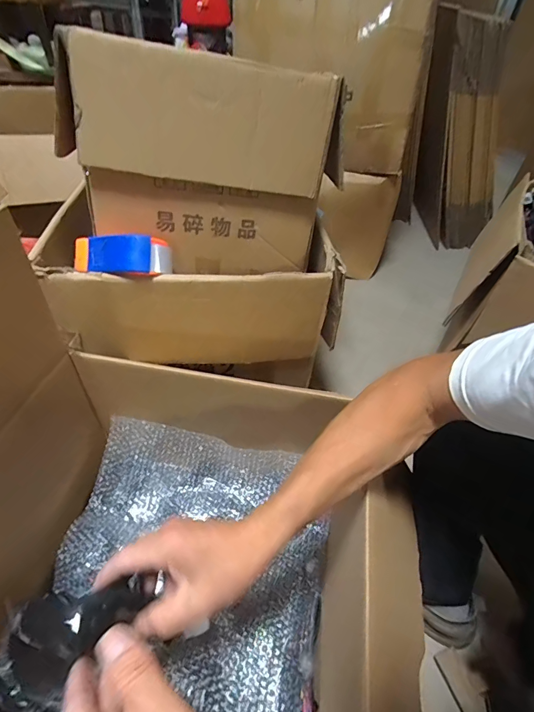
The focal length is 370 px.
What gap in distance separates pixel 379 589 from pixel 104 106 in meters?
0.733

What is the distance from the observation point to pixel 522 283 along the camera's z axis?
628 mm

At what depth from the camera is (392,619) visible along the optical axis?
1.290ft

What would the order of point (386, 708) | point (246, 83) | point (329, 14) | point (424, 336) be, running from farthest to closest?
point (424, 336) → point (329, 14) → point (246, 83) → point (386, 708)

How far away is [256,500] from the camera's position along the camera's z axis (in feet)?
2.106

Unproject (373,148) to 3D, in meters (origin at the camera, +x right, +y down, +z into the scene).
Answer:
(0.335, -0.652, 1.170)

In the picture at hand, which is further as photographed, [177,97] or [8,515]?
[177,97]

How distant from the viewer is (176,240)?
67.8cm

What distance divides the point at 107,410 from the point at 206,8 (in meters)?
1.783

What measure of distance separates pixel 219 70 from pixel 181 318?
391 mm

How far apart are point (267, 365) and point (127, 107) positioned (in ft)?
1.663

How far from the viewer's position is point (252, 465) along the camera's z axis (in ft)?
2.100

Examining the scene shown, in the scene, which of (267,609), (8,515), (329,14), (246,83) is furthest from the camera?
(329,14)

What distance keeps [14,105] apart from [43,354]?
1.553 metres

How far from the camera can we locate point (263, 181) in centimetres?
68.2

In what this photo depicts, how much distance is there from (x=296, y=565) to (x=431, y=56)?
1.675 m

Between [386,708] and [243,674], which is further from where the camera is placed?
[243,674]

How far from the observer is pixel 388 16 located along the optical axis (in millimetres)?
1014

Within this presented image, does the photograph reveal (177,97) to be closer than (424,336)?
Yes

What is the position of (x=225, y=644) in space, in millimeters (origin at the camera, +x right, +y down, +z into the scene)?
(-55, 381, 491)

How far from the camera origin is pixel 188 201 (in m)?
0.641

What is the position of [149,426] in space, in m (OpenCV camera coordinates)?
(-0.201, 0.120, 0.634)

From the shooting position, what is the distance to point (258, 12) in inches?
39.47
